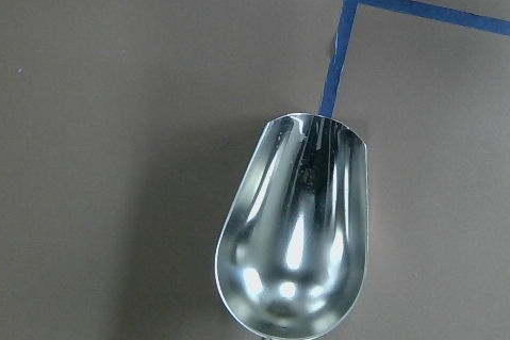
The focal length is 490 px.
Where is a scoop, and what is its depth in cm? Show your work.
Position in the image: (294, 239)
Edge pixels: (216, 250), (365, 254)
Span in pixels = √((365 - 216)² + (254 - 250)²) = 149 px
Physical span ≈ 9.9 cm
Depth = focal length · physical span / span in pixels = 490 · 9.9 / 149 = 32.6 cm
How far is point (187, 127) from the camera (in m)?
0.36
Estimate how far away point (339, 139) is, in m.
0.34
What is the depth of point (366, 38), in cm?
35.5
